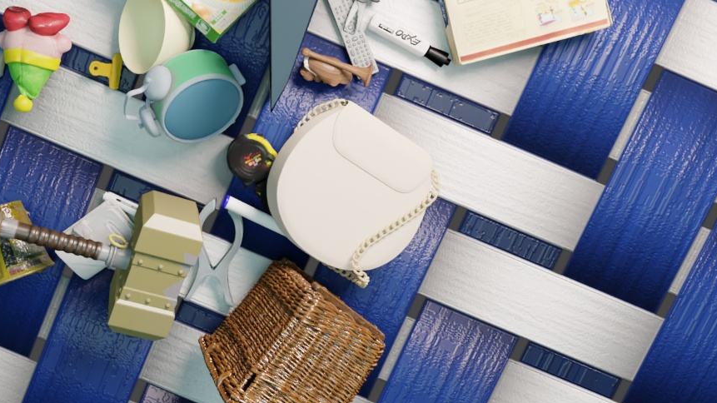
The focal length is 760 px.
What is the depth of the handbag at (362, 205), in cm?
104.5
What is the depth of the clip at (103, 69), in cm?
109.1
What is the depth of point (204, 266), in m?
1.110
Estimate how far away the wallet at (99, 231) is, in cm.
111.6
